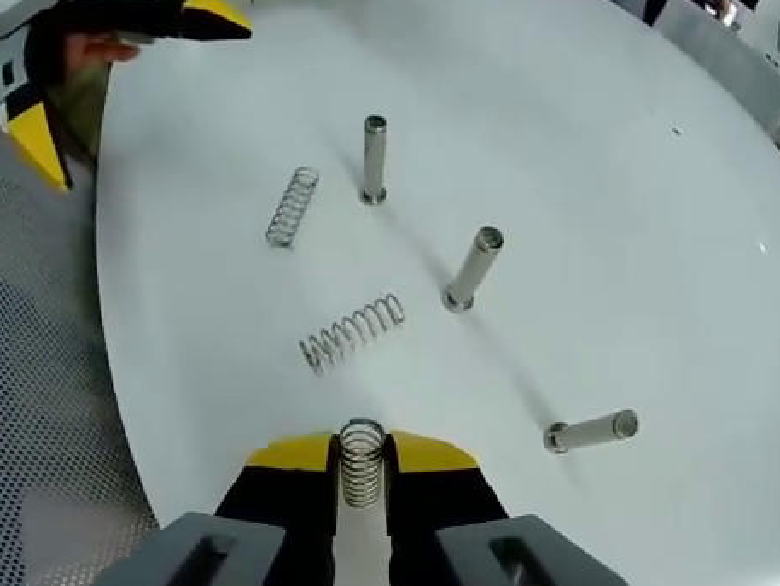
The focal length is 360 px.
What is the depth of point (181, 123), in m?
0.270
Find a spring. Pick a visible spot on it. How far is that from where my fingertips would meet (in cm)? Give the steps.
Where the fingertips would meet: pixel (361, 443), depth ~ 12.5 cm
Spring: pixel (326, 347), depth ~ 17.6 cm
Ahead = object depth - fingertip depth = 17.6 - 12.5 = 5.1 cm
Right of the fingertips ~ -1.6 cm
Down from the fingertips ~ -2.7 cm
Distance = sqrt(ahead**2 + right**2 + down**2) = sqrt(5.1**2 + (-1.6)**2 + (-2.7)**2) = 6.0 cm
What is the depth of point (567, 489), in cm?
13.4
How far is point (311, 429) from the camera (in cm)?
15.7
